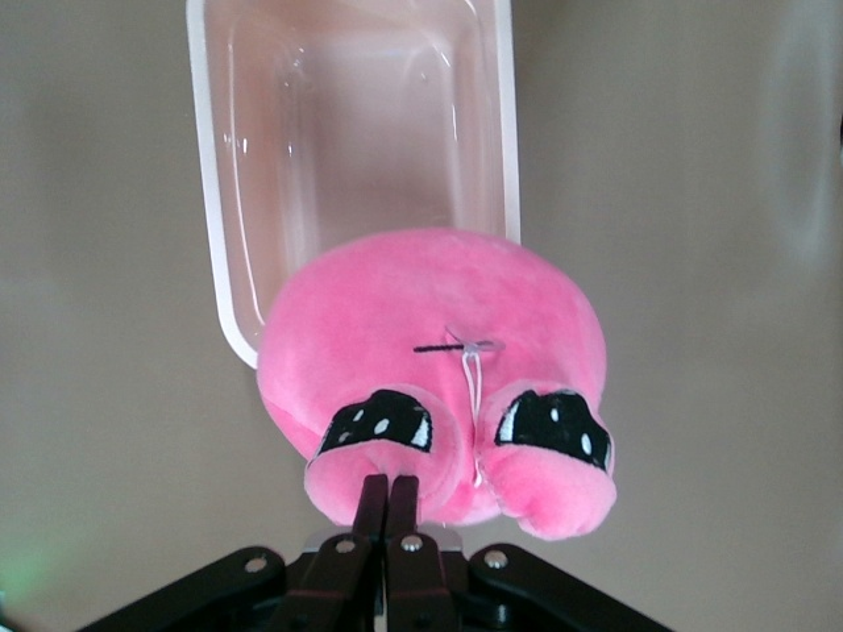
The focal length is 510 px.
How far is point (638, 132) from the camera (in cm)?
52.0
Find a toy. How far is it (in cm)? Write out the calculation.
Location: (431, 354)
Opposite edges: (259, 366), (600, 391)
Span in the image = sqrt((600 - 259)^2 + (391 - 366)^2) = 342 px
True span ≈ 14.8 cm
Distance = focal length * true span / span in the image = 510 * 14.8 / 342 = 22.1 cm
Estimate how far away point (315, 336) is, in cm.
21.9
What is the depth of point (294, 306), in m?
0.23
